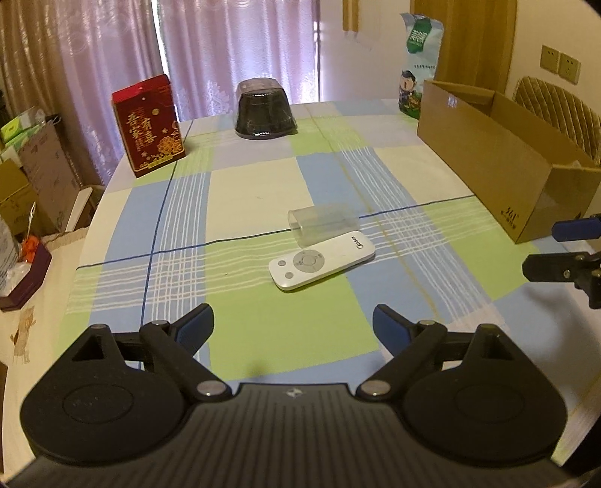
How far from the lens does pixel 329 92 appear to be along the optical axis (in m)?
1.328

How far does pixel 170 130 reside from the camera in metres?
0.436

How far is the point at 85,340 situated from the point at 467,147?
0.498 m

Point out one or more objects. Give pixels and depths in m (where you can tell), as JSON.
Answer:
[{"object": "red gift box", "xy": [148, 125], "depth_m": 0.402}, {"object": "dark domed container", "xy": [266, 110], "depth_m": 0.498}, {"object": "snack bag", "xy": [419, 63], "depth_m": 0.504}, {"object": "open cardboard box", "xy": [506, 158], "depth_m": 0.288}, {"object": "checked tablecloth", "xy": [263, 180], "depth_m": 0.416}, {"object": "clear plastic cup", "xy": [324, 222]}]

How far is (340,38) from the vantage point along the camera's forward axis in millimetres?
982

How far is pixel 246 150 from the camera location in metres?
0.490

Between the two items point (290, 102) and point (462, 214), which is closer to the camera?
point (462, 214)

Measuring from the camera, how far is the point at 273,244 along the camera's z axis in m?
0.322

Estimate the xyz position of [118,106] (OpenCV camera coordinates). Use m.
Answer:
(-0.281, -0.213, 0.347)

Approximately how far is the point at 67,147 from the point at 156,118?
4.609 feet

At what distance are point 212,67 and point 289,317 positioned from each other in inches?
55.91

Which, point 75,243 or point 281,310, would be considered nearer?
point 281,310

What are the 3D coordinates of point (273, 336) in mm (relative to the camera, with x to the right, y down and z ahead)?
(-18, 86, 239)

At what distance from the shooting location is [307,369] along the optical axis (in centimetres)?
21.5

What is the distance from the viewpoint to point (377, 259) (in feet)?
0.979

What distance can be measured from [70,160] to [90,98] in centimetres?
42.3

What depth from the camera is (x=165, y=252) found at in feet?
1.040

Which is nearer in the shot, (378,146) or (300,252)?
(300,252)
